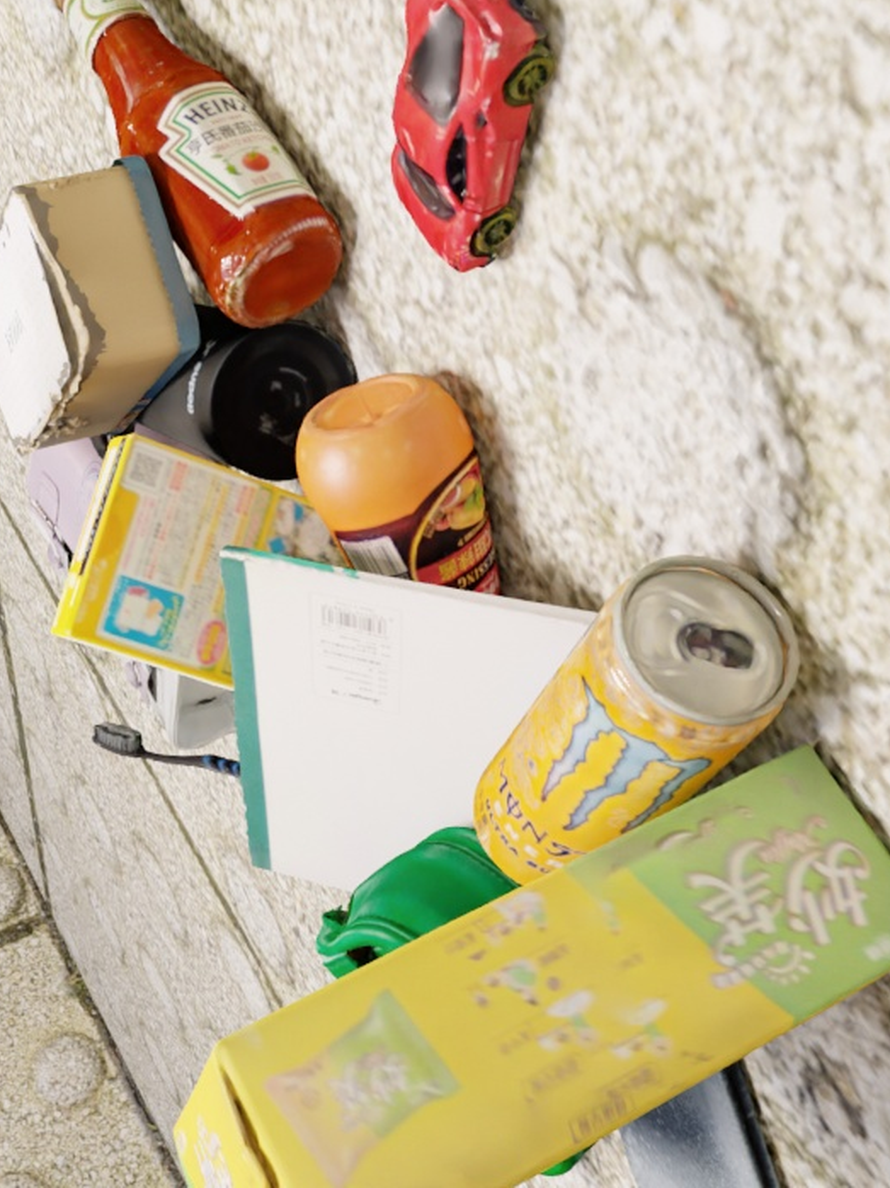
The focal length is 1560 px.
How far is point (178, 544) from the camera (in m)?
0.637
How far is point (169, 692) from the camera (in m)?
0.861
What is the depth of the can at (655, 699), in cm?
50.5
